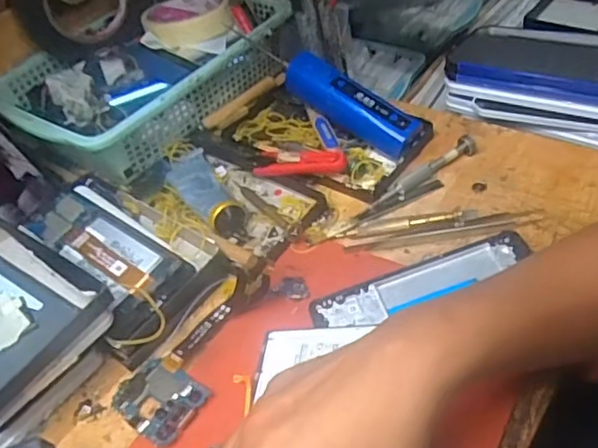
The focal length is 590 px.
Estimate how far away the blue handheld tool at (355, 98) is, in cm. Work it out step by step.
Edges: (287, 66), (414, 144)
Real size across the view ≈ 13.5 cm
Apparent size = √((414 − 287)² + (144 − 66)²) = 149 px
Depth = focal length × real size ÷ apparent size = 590 × 13.5 ÷ 149 = 53.5 cm
